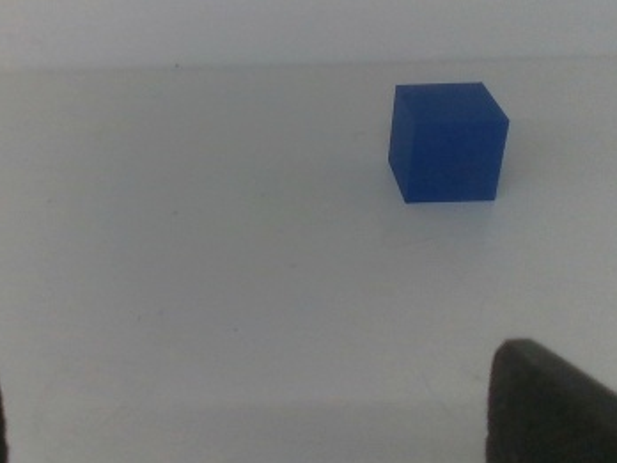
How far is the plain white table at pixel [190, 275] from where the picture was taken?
I'd estimate 40.8 cm.
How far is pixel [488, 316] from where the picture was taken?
I'd estimate 38.8 cm.
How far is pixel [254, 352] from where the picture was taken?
I'd estimate 36.3 cm.
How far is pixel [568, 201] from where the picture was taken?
I'd estimate 47.5 cm.
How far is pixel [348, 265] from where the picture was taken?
I'd estimate 41.9 cm.
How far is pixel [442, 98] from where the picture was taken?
I'd estimate 46.8 cm.
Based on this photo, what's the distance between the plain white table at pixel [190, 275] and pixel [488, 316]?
Estimated: 14.6 cm.
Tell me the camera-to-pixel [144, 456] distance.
Somewhere near 31.1 cm.
